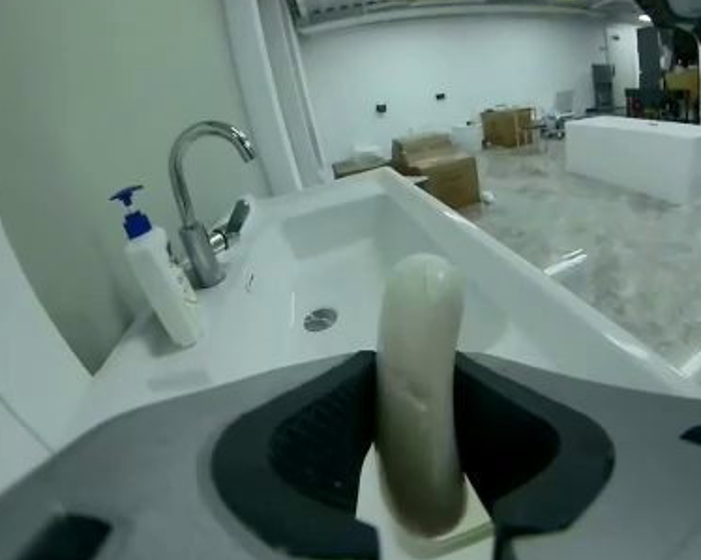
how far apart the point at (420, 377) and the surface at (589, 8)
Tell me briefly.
About 23.2 feet, straight-line.

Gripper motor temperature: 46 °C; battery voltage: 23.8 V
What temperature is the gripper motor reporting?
46 °C

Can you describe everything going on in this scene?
A gripper is holding a pale, whitish, elongated object with a rounded end above a white basin with a chrome faucet. A white pump bottle with a blue top stands beside the faucet. Behind the basin is a large room with a shiny grey floor, cardboard boxes and a long white block-shaped piece.

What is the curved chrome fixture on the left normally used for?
Dispensing running water

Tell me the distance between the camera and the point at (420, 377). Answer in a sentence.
I'd say 0.3 feet.

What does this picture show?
A robot-style gripper holds a pale, elongated object over a white sink in a roomy indoor space.

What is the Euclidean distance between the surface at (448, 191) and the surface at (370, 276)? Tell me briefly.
Straight line: 7.2 feet.

